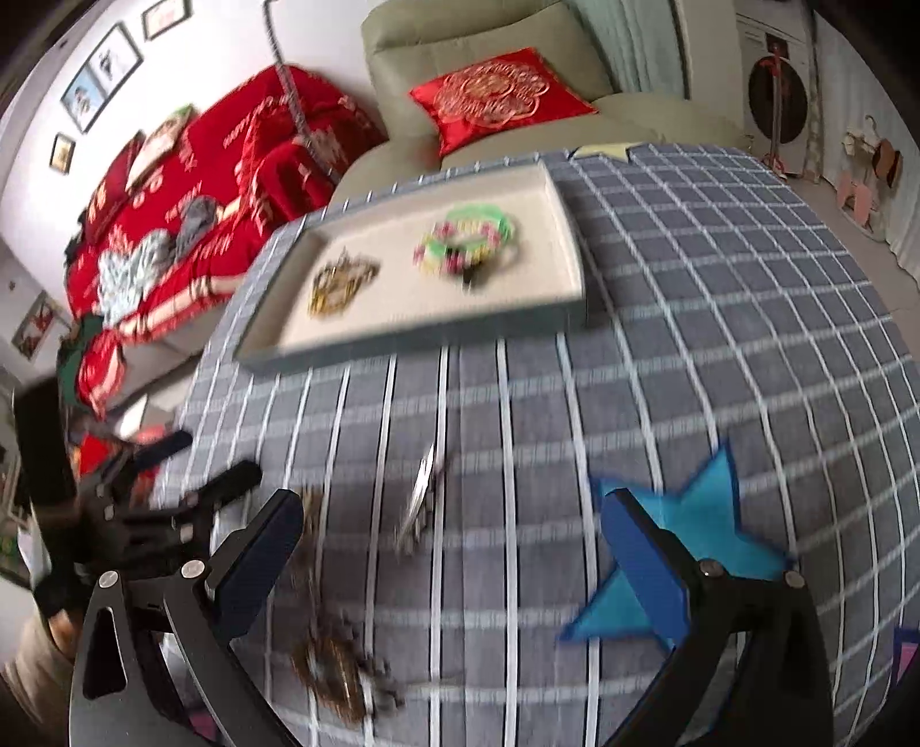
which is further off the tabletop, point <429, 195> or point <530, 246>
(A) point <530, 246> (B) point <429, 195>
B

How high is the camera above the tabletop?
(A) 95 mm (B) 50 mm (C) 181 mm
C

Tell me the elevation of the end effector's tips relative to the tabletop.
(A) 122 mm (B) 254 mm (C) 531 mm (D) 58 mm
D

